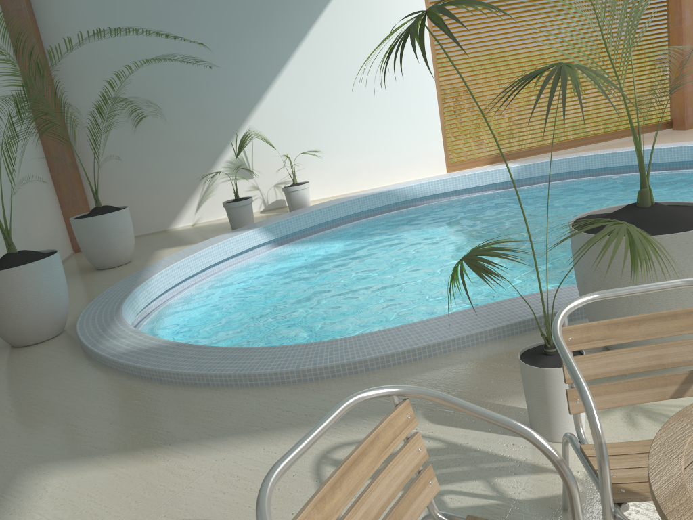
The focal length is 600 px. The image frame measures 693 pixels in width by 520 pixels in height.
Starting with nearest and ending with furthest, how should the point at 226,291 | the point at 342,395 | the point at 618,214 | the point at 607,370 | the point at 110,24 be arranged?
1. the point at 607,370
2. the point at 618,214
3. the point at 342,395
4. the point at 226,291
5. the point at 110,24

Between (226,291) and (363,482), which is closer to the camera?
(363,482)

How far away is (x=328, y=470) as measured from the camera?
7.88 feet

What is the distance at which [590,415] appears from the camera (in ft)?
4.68

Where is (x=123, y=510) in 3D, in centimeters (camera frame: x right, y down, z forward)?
(-88, 99, 238)

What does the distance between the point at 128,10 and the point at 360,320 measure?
6.10 metres

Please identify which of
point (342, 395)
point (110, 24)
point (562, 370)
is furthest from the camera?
point (110, 24)

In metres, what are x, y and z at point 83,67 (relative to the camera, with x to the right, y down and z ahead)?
(-3.63, -2.66, 8.28)

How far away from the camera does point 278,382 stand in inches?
127

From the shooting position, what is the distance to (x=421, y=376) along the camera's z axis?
305cm

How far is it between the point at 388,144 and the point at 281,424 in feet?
23.0

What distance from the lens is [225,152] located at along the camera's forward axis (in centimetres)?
888

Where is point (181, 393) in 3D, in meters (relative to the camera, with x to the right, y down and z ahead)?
(-0.92, 0.74, 3.34)

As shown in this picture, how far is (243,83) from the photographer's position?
8712mm

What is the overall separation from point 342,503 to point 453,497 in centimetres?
103

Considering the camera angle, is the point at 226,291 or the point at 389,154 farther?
the point at 389,154

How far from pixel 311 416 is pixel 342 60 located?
7079 mm

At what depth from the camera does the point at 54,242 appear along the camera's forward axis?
25.6 feet

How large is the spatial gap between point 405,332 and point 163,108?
6471 millimetres

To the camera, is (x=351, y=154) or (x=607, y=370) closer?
(x=607, y=370)

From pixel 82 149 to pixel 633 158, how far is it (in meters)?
7.74

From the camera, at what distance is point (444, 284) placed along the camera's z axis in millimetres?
5204

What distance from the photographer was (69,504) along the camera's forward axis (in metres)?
2.49
